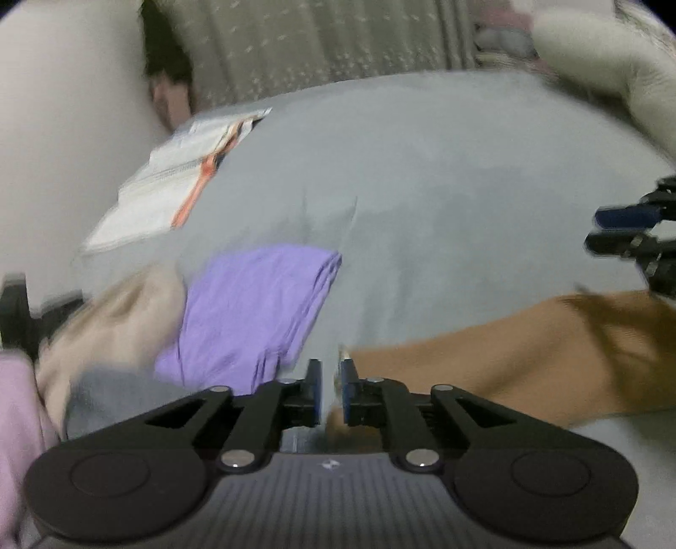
far object the grey bed near column 423, row 190 vs the folded purple cloth near column 258, row 313: grey bed
farther target (point column 361, row 179, point column 410, row 61): point column 410, row 61
closest between point column 167, row 357 and point column 423, row 45: point column 167, row 357
